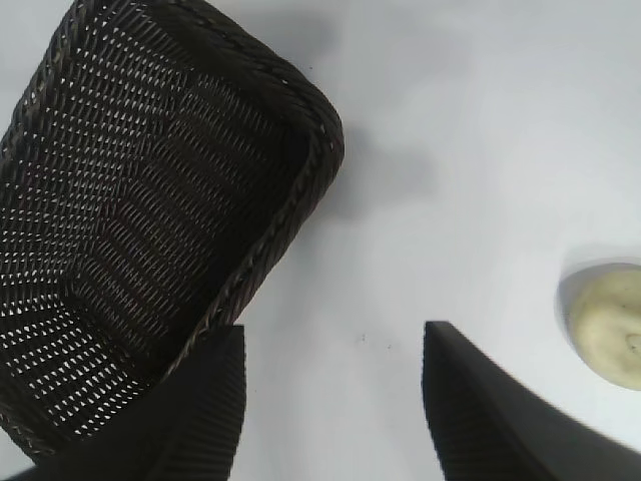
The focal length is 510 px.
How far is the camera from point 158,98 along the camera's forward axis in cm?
37.5

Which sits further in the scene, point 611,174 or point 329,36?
point 329,36

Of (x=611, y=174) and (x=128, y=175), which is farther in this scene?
(x=128, y=175)

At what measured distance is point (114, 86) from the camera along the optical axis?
1.139 ft

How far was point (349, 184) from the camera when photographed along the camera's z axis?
342 mm

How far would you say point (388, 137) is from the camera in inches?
13.16

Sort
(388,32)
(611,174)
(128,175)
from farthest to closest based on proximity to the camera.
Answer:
(128,175) > (388,32) > (611,174)

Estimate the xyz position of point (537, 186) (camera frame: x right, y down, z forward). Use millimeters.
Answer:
(126, -25, 305)

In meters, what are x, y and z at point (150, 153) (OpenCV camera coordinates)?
(-0.131, -0.057, 0.390)

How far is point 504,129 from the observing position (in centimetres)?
31.2

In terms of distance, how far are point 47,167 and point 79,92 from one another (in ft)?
0.177

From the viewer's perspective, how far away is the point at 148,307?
391 millimetres

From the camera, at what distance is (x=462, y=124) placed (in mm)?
320

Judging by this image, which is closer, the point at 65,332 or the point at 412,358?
the point at 412,358

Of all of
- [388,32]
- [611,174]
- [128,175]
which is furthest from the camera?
[128,175]

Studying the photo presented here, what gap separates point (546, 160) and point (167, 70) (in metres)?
0.260

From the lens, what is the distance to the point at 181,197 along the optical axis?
38.2 centimetres

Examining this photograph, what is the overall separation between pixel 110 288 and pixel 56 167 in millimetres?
103

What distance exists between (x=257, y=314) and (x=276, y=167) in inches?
4.07

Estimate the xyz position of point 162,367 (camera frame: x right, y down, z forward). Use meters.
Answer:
(-0.117, 0.100, 0.374)

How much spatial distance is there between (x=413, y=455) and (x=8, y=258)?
29.6 cm

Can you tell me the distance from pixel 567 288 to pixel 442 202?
87mm

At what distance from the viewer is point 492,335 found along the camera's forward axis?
12.32 inches
